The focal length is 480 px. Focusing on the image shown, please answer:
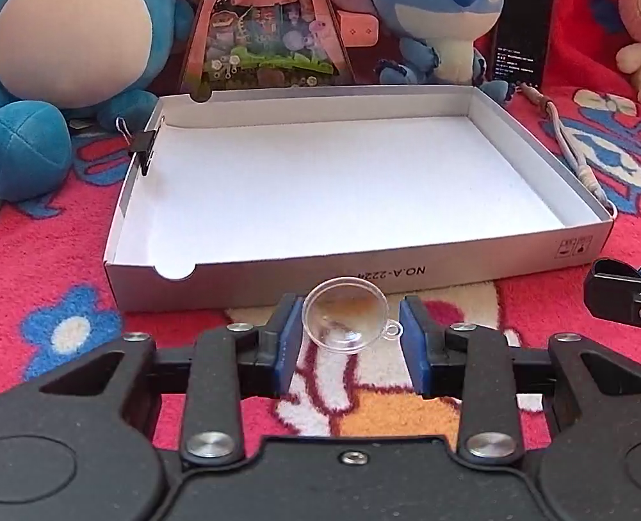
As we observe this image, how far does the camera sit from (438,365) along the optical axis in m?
0.100

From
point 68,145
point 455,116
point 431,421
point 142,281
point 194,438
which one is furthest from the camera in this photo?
point 455,116

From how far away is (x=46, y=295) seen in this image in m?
0.249

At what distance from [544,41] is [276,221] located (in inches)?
17.85

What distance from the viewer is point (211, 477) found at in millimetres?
59

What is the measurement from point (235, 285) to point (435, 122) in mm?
283

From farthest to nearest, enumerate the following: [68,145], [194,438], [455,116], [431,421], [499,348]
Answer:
[455,116], [68,145], [431,421], [499,348], [194,438]

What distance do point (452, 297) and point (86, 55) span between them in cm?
33.9

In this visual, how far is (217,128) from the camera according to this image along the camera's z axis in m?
0.409

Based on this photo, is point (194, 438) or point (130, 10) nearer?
point (194, 438)

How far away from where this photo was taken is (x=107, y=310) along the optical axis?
24.7 cm

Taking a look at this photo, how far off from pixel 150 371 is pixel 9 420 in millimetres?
35

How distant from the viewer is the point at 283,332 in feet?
0.386

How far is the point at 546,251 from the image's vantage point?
26.5 cm

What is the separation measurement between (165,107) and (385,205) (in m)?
0.218

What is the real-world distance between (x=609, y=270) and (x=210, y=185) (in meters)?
0.265

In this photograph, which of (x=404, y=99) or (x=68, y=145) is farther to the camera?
(x=404, y=99)

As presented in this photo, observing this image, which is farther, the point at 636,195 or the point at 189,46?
the point at 189,46

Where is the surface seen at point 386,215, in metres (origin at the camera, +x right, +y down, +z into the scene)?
(0.044, -0.030, 0.319)

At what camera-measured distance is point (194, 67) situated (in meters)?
0.419

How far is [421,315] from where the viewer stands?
4.84 inches

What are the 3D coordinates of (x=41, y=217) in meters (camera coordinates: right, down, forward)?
(-0.200, -0.024, 0.300)

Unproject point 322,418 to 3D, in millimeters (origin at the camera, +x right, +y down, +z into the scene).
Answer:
(0, 71, 206)
